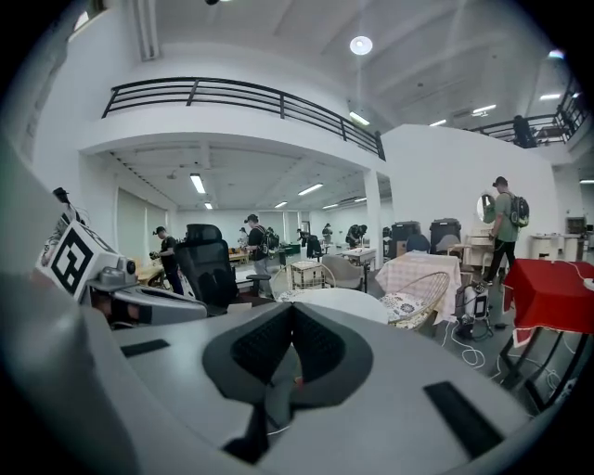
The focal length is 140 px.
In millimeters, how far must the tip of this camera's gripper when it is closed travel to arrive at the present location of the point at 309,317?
29

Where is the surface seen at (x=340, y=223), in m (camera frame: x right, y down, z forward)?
(1.925, -0.536, 5.880)

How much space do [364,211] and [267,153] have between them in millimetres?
5262

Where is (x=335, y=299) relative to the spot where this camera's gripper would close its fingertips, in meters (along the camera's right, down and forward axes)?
(0.219, 0.286, 0.587)

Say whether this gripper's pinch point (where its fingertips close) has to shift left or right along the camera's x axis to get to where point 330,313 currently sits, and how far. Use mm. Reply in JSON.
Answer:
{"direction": "right", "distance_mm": 30}

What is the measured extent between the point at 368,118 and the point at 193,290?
678.1 centimetres

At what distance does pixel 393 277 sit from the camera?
116.9cm

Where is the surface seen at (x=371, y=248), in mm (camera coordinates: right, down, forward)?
(1805, 301, 3079)

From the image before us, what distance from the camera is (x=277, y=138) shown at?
1.774 metres

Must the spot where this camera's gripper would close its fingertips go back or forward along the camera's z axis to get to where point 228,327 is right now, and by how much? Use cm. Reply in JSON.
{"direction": "back", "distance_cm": 4.6}

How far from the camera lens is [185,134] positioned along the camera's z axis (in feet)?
4.021

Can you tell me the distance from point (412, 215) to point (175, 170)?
557.3 centimetres

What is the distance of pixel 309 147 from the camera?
2047 mm

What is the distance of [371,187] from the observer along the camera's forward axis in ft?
9.789

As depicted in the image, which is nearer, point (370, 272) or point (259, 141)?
point (259, 141)

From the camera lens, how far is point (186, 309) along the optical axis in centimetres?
11.5

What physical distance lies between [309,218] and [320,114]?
357.7 cm

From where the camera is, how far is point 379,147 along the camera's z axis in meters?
3.406

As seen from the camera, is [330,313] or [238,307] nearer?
[330,313]

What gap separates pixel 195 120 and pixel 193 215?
14.958 feet

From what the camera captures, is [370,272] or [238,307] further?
[370,272]

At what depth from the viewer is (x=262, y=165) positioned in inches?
118.73

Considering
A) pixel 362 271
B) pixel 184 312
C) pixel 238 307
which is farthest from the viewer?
pixel 362 271

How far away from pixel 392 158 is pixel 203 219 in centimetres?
670.9

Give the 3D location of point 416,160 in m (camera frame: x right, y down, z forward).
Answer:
(2.923, -1.831, 2.527)

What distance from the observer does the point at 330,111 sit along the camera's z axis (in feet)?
8.320

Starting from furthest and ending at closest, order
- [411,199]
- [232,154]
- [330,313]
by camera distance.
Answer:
1. [411,199]
2. [232,154]
3. [330,313]
